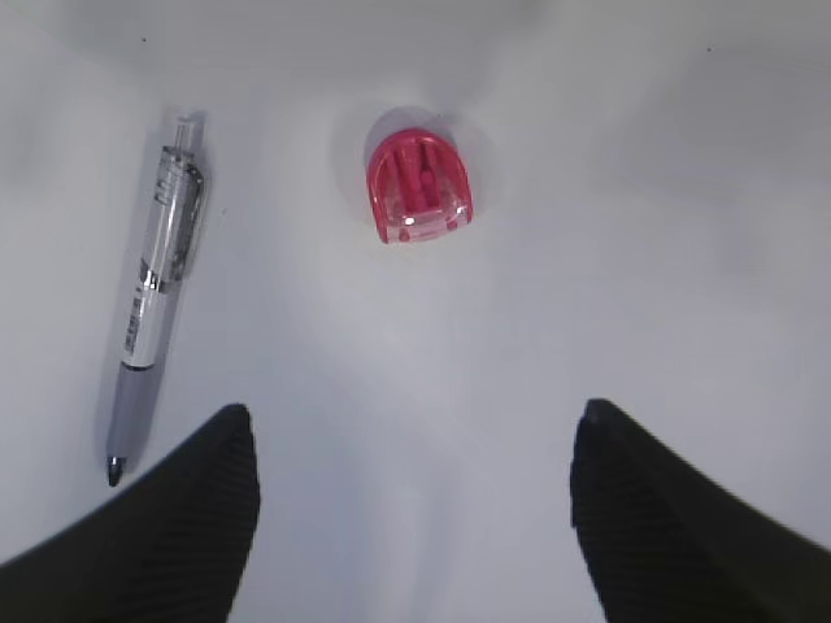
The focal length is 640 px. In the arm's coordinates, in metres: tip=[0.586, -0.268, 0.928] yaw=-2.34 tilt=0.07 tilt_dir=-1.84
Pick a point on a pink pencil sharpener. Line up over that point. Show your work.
Pink pencil sharpener: pixel (417, 175)
Where the gripper would land: (385, 229)
Error right in the image ≈ 0.012 m
Error up in the image ≈ 0.019 m
Image right, in the arm's axes = (cos(yaw), sin(yaw)) = (cos(-2.34), sin(-2.34)) = (-0.696, -0.718)
Image up, in the arm's axes = (-sin(yaw), cos(yaw)) = (0.718, -0.696)
Move = error right · image right + error up · image up = 0.012 · (-0.696, -0.718) + 0.019 · (0.718, -0.696) = (0.005, -0.022) m
Goal = tip + move = (0.586, -0.268) + (0.005, -0.022) = (0.591, -0.290) m
Distance to move = √(0.005² + (-0.022)²) = 0.023 m
Lined up to begin with (within 0.02 m)? 0.023 ≥ 0.02, so no
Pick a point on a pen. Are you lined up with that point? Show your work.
Pen: pixel (179, 182)
Where the gripper would land: (385, 229)
Error right in the image ≈ -0.072 m
Error up in the image ≈ 0.017 m
Image right, in the arm's axes = (cos(yaw), sin(yaw)) = (cos(-2.34), sin(-2.34)) = (-0.696, -0.718)
Image up, in the arm's axes = (-sin(yaw), cos(yaw)) = (0.718, -0.696)
Move = error right · image right + error up · image up = -0.072 · (-0.696, -0.718) + 0.017 · (0.718, -0.696) = (0.062, 0.040) m
Goal = tip + move = (0.586, -0.268) + (0.062, 0.040) = (0.648, -0.228) m
Distance to move = √(0.062² + 0.040²) = 0.074 m
Lined up (within 0.02 m)? 0.074 ≥ 0.02, so no
